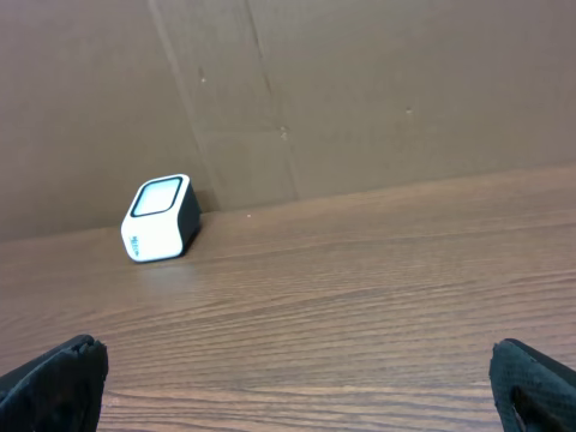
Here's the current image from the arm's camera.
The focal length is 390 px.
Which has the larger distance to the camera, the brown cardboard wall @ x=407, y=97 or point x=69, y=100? Of the brown cardboard wall @ x=407, y=97 and point x=69, y=100, the one with the larger depth is point x=69, y=100.
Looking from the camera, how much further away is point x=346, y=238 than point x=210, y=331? Behind point x=210, y=331, at a greater camera distance, sits point x=346, y=238, by 9.7 centimeters.
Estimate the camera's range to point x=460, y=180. Seen from the camera, point x=460, y=180 lies at a depth of 56.7 centimeters.
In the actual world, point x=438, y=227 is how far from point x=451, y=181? Point x=438, y=227 and point x=451, y=181 sit about 13.6 centimeters from each other.
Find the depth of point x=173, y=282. The depth of point x=173, y=282 is 51.2 centimeters.
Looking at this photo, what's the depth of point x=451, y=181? The camera is separated from point x=451, y=181 by 57.0 centimeters.
